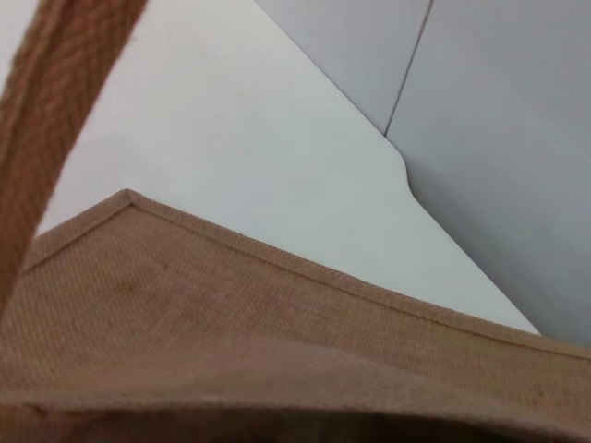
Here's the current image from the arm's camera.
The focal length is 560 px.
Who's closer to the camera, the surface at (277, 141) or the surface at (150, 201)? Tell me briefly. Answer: The surface at (150, 201) is closer to the camera.
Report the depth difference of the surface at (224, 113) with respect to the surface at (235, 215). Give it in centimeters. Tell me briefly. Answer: Roughly 8.8 centimetres farther from the camera.
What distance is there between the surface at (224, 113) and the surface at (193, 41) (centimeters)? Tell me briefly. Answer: Roughly 12.5 centimetres in a straight line.
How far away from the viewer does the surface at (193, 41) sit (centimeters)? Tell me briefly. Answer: That's 57.9 centimetres.
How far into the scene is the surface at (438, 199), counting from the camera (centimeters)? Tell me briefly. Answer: Looks like 47.2 centimetres.
